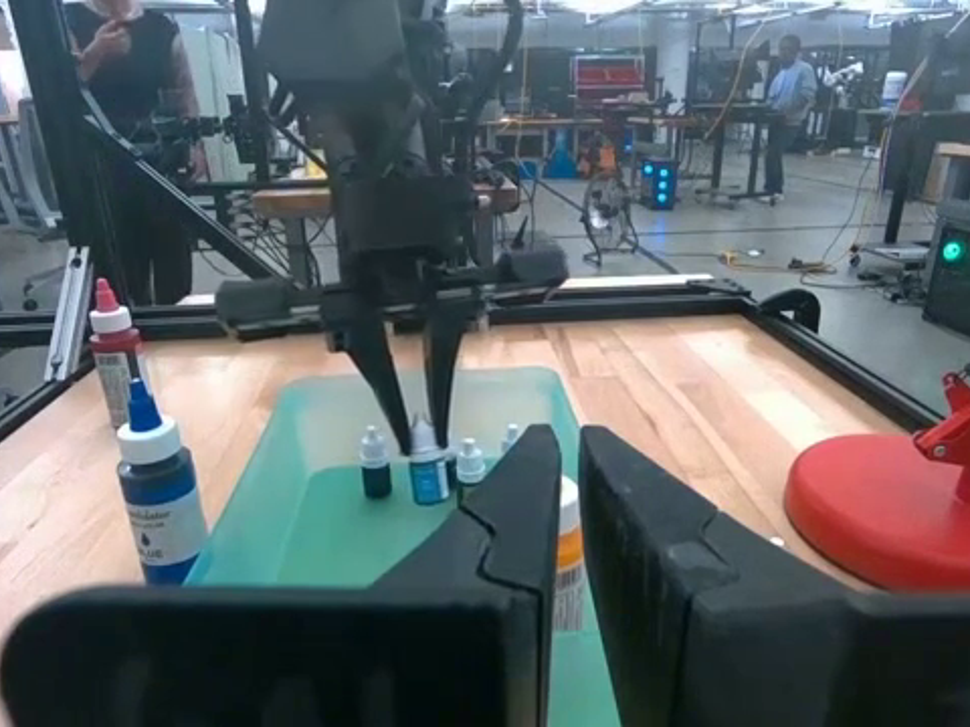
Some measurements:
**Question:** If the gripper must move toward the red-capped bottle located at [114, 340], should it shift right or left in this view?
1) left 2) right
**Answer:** 1

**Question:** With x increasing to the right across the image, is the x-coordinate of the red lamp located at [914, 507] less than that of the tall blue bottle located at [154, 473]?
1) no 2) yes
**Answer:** 1

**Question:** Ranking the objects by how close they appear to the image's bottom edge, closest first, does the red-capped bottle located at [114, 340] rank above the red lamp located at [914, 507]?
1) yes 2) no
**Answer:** 2

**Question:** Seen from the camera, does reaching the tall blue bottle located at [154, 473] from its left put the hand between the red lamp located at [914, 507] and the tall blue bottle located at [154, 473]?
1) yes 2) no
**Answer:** 2

